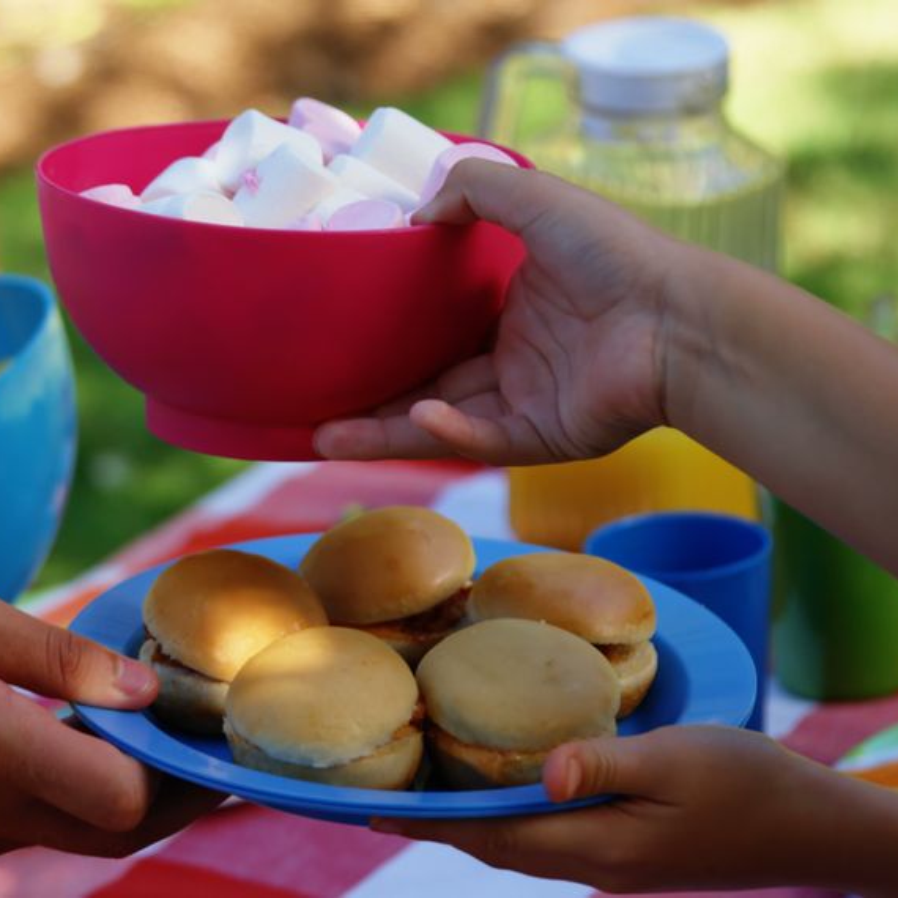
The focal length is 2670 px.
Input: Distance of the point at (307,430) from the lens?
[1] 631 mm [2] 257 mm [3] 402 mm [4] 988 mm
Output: [4]
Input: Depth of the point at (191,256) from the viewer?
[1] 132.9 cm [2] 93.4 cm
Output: [2]
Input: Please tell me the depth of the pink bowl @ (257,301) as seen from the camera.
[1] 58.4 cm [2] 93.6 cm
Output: [2]
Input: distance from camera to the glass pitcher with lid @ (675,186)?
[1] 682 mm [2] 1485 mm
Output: [2]
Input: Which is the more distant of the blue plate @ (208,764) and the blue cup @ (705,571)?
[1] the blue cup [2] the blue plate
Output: [1]
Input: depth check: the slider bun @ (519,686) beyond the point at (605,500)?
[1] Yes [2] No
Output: [2]
